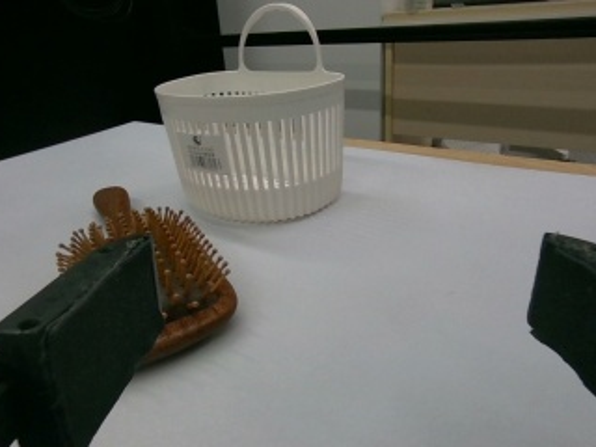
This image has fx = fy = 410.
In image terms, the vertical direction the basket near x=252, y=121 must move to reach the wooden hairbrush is down.
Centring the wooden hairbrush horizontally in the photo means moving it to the right.
